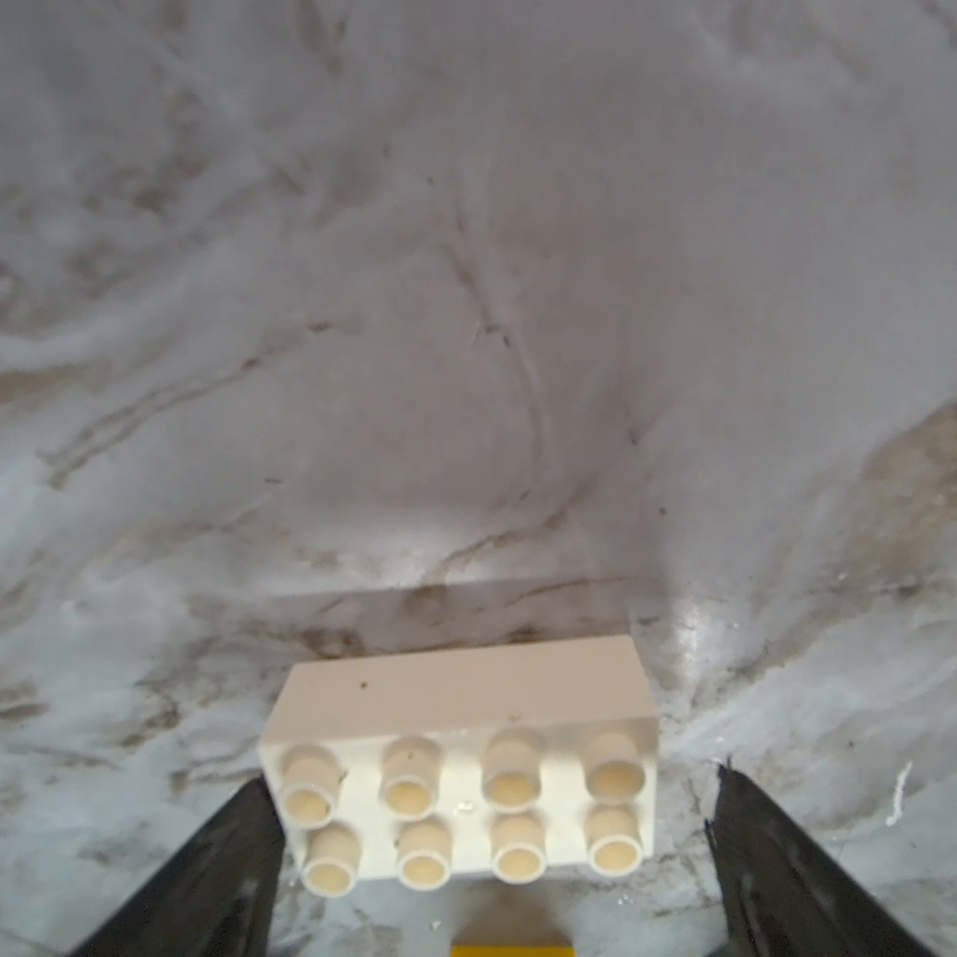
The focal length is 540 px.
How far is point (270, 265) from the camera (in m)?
0.077
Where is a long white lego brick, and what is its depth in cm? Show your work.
Location: (466, 759)
Edges: (269, 784), (656, 752)
Span in the image = √((656 − 269)² + (784 − 752)²) = 388 px
Actual span ≈ 6.1 cm
Distance from the camera = focal length × actual span / span in the image = 540 × 6.1 / 388 = 8.5 cm
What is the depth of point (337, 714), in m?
0.088
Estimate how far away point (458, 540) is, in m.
0.093
